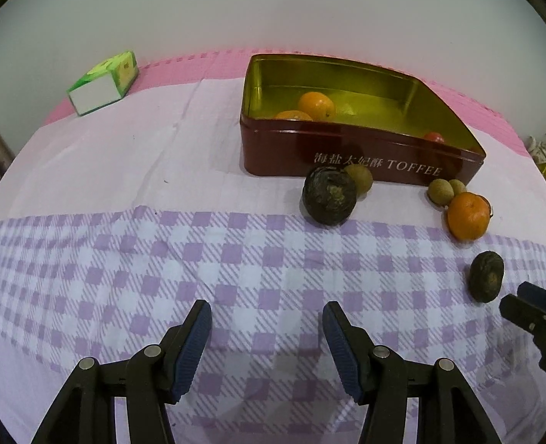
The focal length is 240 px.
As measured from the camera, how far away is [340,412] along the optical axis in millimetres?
94

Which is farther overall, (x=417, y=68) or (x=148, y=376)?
(x=417, y=68)

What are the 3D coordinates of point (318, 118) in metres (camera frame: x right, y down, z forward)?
(0.043, -0.097, 0.204)

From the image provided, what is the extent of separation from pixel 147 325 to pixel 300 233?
11.4cm

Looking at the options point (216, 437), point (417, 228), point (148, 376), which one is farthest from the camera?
point (417, 228)

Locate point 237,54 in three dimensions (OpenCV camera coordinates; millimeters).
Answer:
(-63, -328, 371)

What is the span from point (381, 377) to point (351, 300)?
74 millimetres

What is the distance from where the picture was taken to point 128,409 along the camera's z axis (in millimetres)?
40

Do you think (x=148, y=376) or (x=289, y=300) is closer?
(x=148, y=376)

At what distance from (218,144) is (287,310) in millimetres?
157

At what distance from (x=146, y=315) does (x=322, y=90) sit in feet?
1.039

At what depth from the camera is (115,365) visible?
0.200 ft

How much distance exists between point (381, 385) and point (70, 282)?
197 millimetres

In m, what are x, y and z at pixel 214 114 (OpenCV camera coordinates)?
(-0.063, -0.120, 0.238)

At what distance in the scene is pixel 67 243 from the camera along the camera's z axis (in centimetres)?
14.3

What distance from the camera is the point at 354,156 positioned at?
0.167 metres

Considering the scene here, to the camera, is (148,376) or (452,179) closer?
(148,376)

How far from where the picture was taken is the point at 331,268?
0.467 ft

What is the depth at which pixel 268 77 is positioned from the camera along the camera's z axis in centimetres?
26.7

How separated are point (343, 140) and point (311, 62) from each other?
0.175 m

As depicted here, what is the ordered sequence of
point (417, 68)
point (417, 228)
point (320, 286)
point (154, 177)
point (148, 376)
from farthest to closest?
point (417, 68) > point (154, 177) > point (417, 228) > point (320, 286) > point (148, 376)

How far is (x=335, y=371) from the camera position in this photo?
10.8 cm

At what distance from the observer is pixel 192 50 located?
14.81 inches
